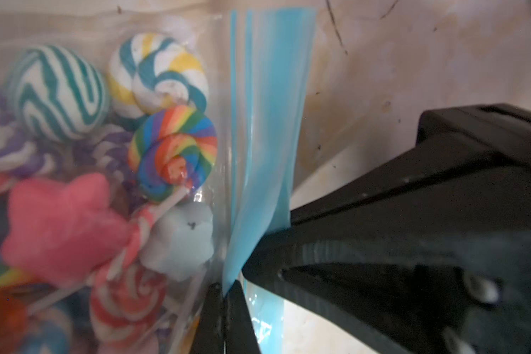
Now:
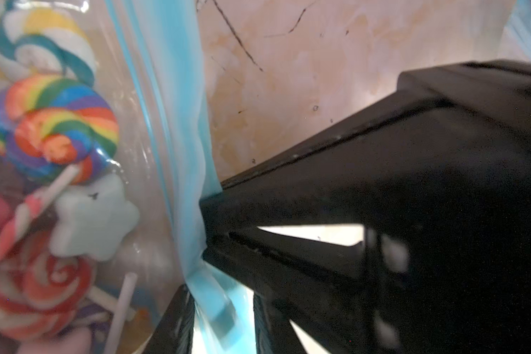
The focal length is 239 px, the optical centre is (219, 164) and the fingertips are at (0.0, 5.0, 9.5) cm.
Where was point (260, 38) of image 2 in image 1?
[352, 18]
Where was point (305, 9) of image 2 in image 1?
out of view
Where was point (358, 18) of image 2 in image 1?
[448, 17]
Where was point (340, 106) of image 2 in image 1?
[411, 106]
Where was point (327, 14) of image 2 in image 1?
[420, 6]
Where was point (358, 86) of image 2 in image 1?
[432, 89]
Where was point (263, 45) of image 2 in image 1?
[354, 27]
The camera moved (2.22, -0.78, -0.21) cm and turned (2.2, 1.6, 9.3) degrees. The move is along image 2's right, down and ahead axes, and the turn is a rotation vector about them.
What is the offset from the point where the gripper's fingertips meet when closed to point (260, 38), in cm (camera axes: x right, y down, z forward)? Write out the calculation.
In image 1: (352, 18)
Lens distortion: small
With the camera's turn undone = (352, 18) rotated by (-2.2, -1.6, -9.3) degrees = (317, 14)
Disparity in x = 317 - 260 = 57 px
Pixels from centre = 317 - 219 = 98 px
Depth = (focal length × move right - pixels from centre × move ahead) / disparity = (239 × 2.22 - 98 × (-0.21)) / 57 = (530.58 - (-20.58)) / 57 = 551.16 / 57 = 9.7 cm
Right of the camera ≈ 1.6 cm
Down from the camera ≈ -4.8 cm
Offset = (right, down, depth) - fingertips = (1.6, -4.8, 9.7) - (0.0, 5.0, 9.5) = (1.6, -9.8, 0.2) cm
Is that point where the fingertips would close? no
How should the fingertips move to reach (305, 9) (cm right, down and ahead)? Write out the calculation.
In image 1: out of view, so can't triangulate
Depth ≈ 10.0 cm
Right of the camera ≈ 3.6 cm
Down from the camera ≈ -6.1 cm
Offset = (right, down, depth) - fingertips = (3.6, -6.1, 10.0) - (0.0, 5.0, 9.5) = (3.6, -11.1, 0.5) cm
Is that point where the fingertips would close? no
